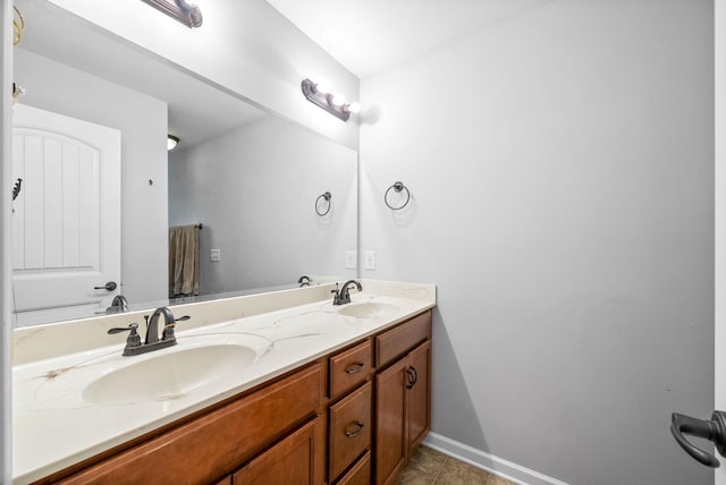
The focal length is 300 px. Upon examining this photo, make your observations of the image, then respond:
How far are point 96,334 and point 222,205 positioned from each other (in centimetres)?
63

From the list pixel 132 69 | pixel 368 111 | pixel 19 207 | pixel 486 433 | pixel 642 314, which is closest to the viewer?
pixel 19 207

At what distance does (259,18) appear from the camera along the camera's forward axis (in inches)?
56.9

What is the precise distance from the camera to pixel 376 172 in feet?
6.54

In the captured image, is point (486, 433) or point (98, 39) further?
point (486, 433)

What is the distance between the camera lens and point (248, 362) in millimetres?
979

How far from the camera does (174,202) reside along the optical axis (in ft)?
3.83

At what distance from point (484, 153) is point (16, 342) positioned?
1949 millimetres

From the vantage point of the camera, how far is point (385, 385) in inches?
52.0

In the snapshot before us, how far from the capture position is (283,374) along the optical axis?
0.88 meters

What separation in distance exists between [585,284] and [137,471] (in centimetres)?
167

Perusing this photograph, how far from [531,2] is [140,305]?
217 cm

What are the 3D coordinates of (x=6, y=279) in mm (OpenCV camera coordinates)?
(-469, 49, 393)

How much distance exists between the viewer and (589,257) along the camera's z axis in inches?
53.4

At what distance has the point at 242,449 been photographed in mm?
757

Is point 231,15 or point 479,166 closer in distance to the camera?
point 231,15

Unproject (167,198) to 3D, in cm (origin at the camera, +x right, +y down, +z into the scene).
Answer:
(-75, -17, 114)

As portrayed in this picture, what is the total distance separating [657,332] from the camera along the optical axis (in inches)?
48.4

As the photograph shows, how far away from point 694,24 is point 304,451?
2.10 m

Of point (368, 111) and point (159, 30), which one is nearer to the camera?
point (159, 30)

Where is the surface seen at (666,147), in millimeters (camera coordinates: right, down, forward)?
(1224, -382, 1205)

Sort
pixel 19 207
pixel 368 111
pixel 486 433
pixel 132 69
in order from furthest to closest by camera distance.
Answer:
1. pixel 368 111
2. pixel 486 433
3. pixel 132 69
4. pixel 19 207

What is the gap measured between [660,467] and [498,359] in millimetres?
682
